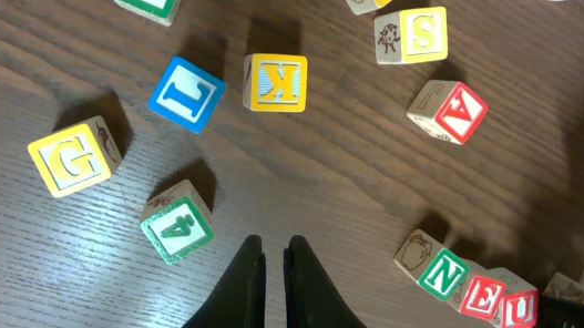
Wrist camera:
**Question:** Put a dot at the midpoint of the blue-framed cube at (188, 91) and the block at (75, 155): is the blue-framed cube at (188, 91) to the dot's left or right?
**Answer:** right

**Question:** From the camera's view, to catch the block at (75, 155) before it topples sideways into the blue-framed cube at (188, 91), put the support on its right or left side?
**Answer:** right

